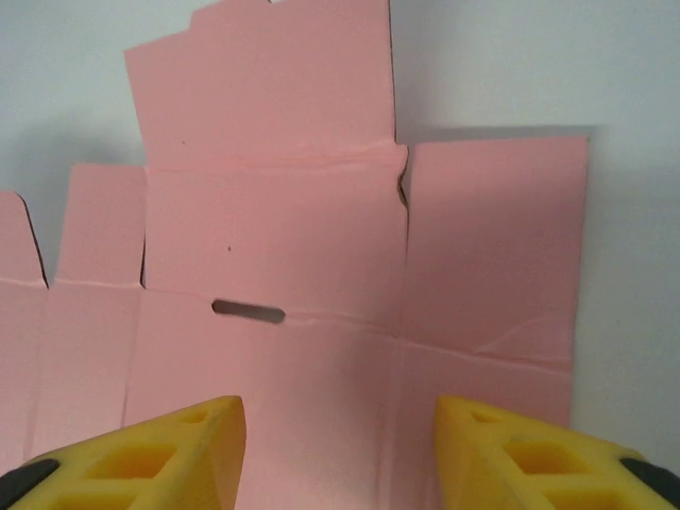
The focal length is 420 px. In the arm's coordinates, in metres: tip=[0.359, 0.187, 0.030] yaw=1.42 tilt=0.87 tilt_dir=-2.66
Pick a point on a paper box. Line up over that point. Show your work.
Paper box: pixel (268, 215)
Spot straight below the gripper: (381, 404)
Error right in the image ~ -0.037 m
Error up in the image ~ 0.056 m
Image right, in the arm's axes = (cos(yaw), sin(yaw)) = (cos(1.42), sin(1.42)) = (0.150, 0.989)
Image up, in the arm's axes = (-sin(yaw), cos(yaw)) = (-0.989, 0.150)
Move = error right * image right + error up * image up = -0.037 * (0.150, 0.989) + 0.056 * (-0.989, 0.150) = (-0.061, -0.028) m
Goal = tip + move = (0.359, 0.187) + (-0.061, -0.028) = (0.298, 0.159) m
Distance to move = sqrt((-0.061)**2 + (-0.028)**2) = 0.067 m
Lined up already (within 0.02 m)? 0.067 >= 0.02, so no
